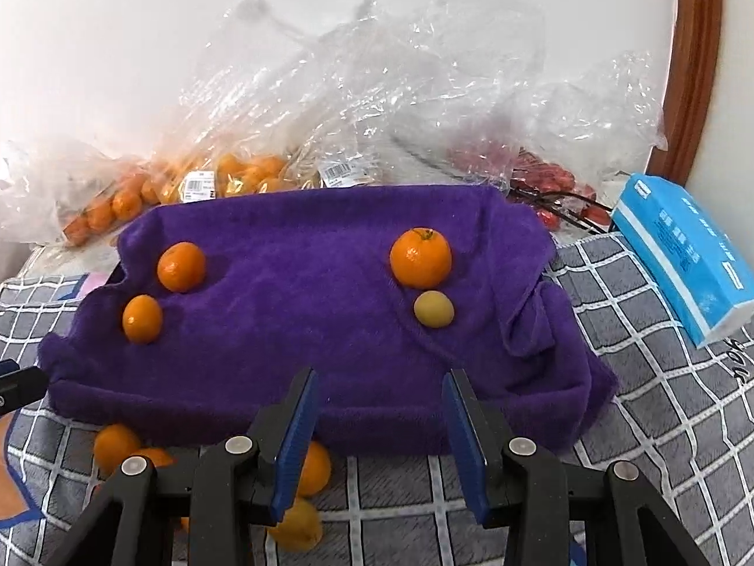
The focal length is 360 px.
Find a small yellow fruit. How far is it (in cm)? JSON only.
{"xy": [433, 308], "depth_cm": 22.0}
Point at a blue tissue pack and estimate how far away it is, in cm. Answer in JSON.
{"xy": [688, 264], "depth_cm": 20.1}
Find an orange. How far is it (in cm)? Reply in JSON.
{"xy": [420, 258], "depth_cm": 23.6}
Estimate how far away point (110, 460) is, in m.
0.138
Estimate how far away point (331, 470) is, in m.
0.169
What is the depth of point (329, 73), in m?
0.306
